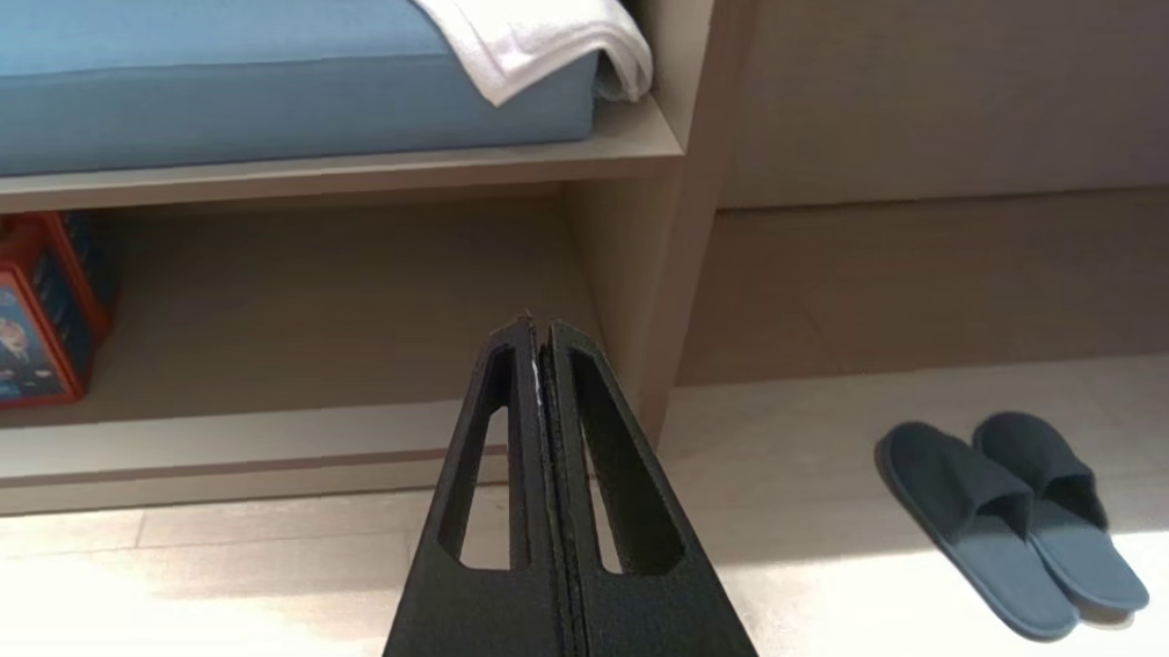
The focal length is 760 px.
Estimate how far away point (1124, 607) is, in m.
0.753
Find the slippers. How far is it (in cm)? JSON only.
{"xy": [1009, 519], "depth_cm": 83.0}
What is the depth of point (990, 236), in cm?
120.8
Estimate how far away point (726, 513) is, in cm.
87.0
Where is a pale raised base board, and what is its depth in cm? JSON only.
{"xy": [191, 431], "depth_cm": 87.3}
